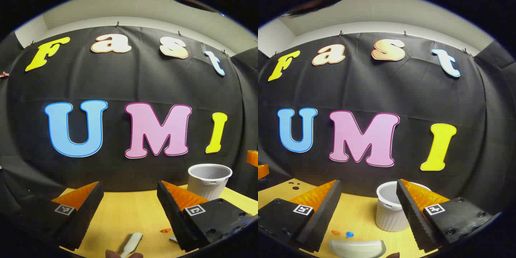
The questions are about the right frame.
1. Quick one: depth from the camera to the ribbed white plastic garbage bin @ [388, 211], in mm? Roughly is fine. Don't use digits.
Two hundred ninety millimetres
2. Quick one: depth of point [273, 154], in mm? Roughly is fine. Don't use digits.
Five hundred four millimetres
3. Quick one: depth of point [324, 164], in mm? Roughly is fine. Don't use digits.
Five hundred forty-five millimetres
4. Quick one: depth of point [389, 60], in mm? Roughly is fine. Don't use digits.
Four hundred ninety-five millimetres
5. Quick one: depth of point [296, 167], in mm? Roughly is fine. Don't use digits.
Five hundred forty-one millimetres
